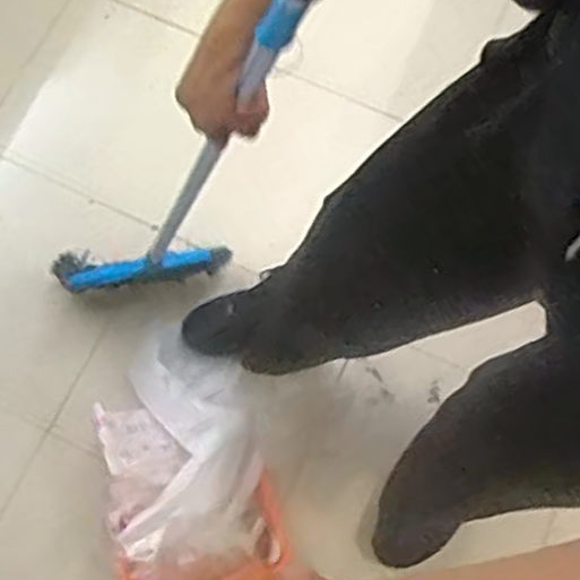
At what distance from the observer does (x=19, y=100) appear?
1.46m

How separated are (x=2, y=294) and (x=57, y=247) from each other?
0.13 m

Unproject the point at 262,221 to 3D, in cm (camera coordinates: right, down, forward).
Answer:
(-4.5, -11.5, 137.9)

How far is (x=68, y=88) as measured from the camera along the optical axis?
1.48 meters

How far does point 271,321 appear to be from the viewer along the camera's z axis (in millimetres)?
1261

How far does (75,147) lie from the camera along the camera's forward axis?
150.0 centimetres

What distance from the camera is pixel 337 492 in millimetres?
1308

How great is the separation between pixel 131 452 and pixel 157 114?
64.7 centimetres

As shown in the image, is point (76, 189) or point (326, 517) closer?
point (326, 517)

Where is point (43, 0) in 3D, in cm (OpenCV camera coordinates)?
(-50.4, -59.2, 165.2)

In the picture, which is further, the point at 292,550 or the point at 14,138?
the point at 14,138

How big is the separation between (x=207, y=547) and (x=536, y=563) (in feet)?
2.92

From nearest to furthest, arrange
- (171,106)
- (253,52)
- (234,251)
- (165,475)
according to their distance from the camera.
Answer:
1. (253,52)
2. (165,475)
3. (234,251)
4. (171,106)

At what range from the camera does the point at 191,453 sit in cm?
126.6

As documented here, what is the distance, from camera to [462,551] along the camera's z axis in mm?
1284

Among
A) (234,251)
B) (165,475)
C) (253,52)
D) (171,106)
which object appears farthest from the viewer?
(171,106)

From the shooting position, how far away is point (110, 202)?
1.52 m

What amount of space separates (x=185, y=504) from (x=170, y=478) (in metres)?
0.04

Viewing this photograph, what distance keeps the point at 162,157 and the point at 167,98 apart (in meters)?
0.11

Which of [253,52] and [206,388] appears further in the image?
[206,388]

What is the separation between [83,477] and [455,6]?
3.113 feet

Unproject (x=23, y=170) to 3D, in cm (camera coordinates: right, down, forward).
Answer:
(-48.0, -21.5, 146.7)

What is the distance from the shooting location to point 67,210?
1.50 meters
